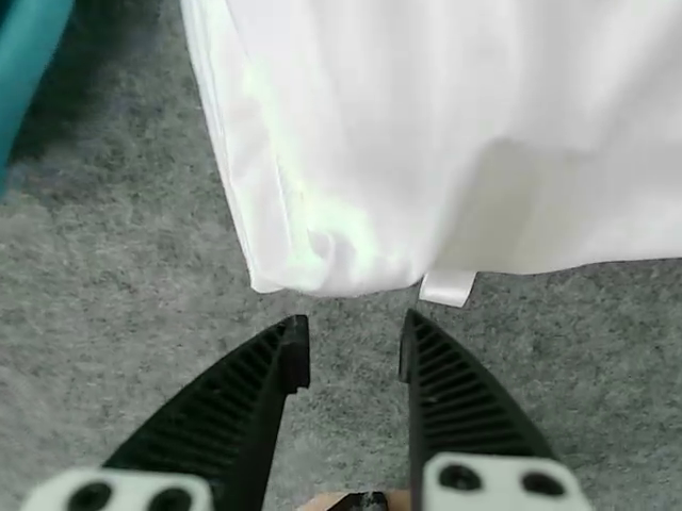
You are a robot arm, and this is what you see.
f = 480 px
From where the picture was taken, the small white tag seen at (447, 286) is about 6 inches away.
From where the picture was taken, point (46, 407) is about 7 inches away.
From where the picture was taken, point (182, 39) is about 4 inches away.
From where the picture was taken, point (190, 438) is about 3 inches away.
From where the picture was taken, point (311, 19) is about 4 inches away.
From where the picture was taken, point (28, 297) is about 6 inches away.
